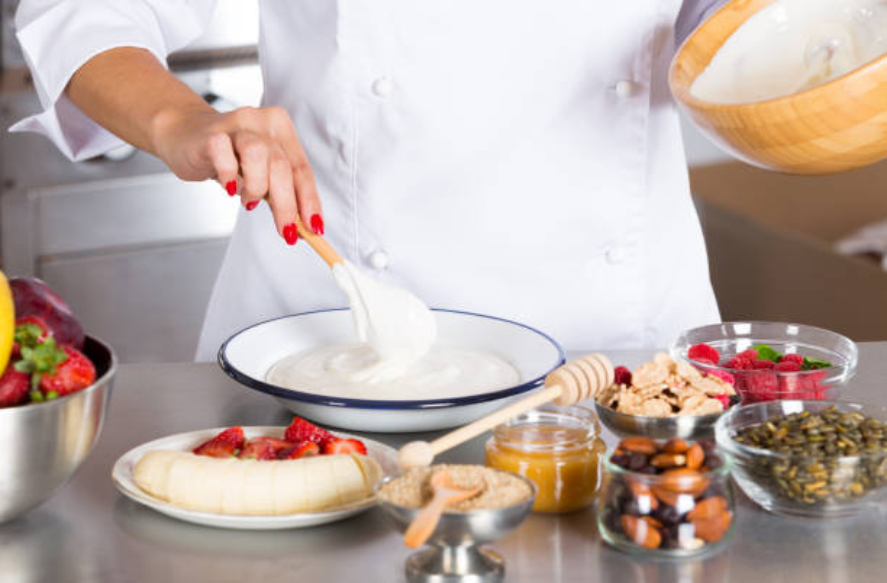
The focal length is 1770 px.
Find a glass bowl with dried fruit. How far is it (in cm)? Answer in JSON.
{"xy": [771, 358], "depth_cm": 133.1}
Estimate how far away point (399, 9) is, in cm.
151.9
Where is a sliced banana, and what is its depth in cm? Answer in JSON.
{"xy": [255, 482], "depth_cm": 112.3}
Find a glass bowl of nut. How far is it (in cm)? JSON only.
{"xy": [808, 456], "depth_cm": 112.4}
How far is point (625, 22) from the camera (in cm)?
154.5
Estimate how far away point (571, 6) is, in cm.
152.4
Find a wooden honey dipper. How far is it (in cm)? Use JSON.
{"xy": [554, 390], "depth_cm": 117.1}
